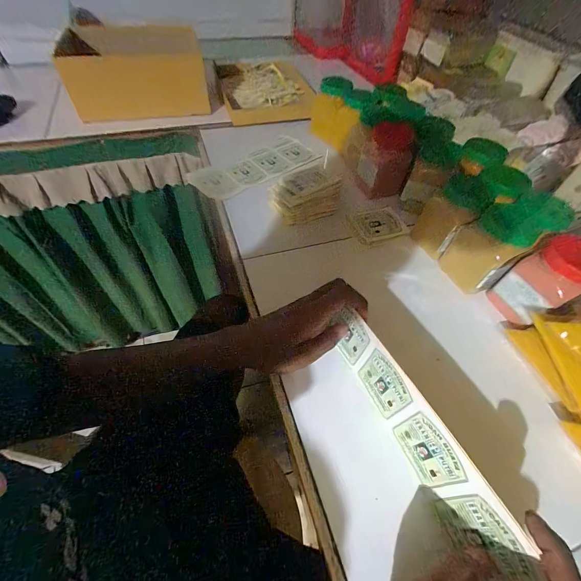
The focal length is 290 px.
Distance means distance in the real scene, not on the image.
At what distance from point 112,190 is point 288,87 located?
510 mm

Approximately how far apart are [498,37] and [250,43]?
0.819 m

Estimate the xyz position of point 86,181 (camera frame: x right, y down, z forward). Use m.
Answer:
(-0.452, -0.241, 0.635)

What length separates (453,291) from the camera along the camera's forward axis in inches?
15.93

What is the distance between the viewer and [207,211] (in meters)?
0.826

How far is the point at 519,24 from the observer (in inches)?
24.32

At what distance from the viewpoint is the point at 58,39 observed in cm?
68.5

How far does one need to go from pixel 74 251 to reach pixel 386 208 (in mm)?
785

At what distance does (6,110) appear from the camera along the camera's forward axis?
60.6 centimetres

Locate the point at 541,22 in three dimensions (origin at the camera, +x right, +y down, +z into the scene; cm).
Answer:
(52.3, -55.7, 59.8)

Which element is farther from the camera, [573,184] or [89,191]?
[89,191]

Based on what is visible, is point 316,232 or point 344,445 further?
point 344,445

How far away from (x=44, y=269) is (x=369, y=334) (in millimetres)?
894

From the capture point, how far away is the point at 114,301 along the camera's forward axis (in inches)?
36.41

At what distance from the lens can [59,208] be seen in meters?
0.661

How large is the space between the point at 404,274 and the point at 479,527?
11.18 inches

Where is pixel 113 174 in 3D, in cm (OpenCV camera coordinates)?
(-39.6, -26.0, 64.2)

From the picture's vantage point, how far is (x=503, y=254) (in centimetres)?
34.9

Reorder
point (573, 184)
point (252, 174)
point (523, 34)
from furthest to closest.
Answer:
point (523, 34)
point (252, 174)
point (573, 184)

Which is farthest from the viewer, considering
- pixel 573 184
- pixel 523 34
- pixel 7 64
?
pixel 7 64

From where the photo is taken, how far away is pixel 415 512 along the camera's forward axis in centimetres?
25.1

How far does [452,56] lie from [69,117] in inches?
42.22

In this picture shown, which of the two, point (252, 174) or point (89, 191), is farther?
point (89, 191)
